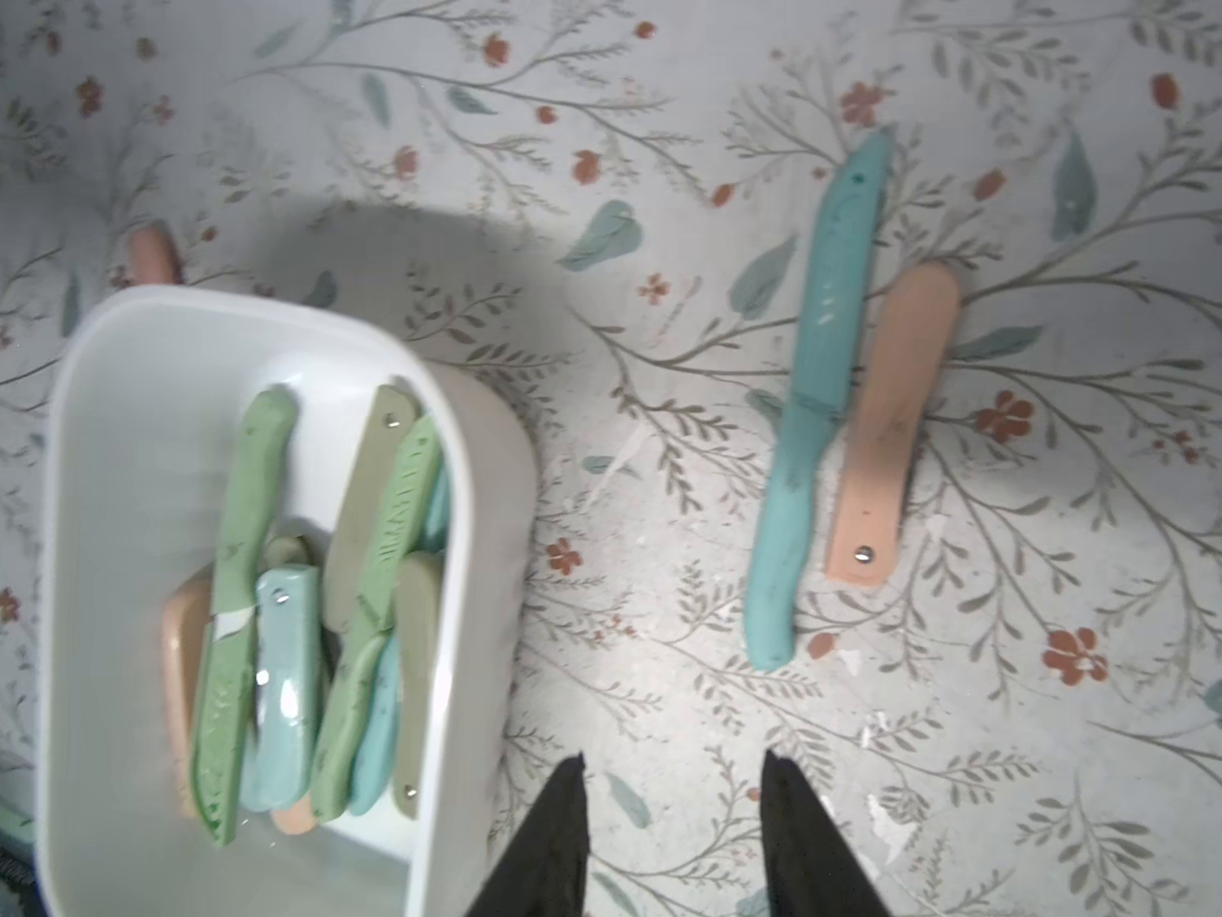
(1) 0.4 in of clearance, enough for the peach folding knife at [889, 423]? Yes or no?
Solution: No
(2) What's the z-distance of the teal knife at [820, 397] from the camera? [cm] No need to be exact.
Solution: 18 cm
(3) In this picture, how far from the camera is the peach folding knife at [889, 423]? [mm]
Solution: 178 mm
